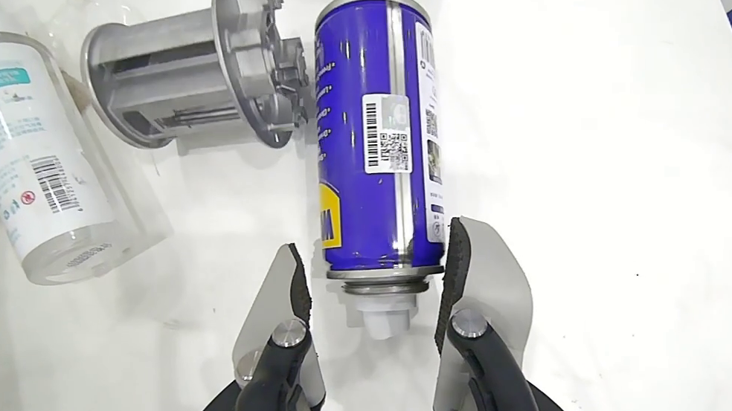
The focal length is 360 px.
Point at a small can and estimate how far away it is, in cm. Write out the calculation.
Location: (375, 147)
Edge pixels: (318, 167), (439, 162)
Size in pixels = √((439 - 318)² + (167 - 162)²) = 121 px
Actual size ≈ 4.0 cm
Depth = focal length × actual size / size in pixels = 360 × 4.0 / 121 = 11.9 cm
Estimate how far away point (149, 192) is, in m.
0.16
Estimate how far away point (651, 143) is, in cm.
15.8
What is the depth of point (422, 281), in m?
0.12
